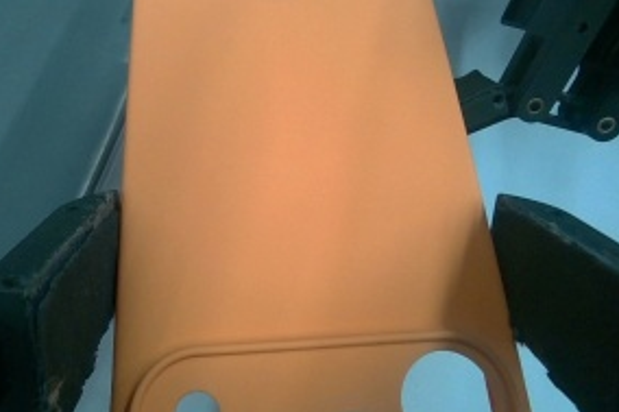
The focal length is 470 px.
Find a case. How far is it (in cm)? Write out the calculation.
Location: (293, 147)
Edge pixels: (123, 189), (478, 189)
Size in the image = 478 − 123 = 355 px
Actual size ≈ 6.7 cm
Distance = focal length × actual size / size in the image = 470 × 6.7 / 355 = 8.9 cm
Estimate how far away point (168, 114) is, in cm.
9.3
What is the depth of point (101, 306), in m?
0.08
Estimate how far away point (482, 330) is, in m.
0.08
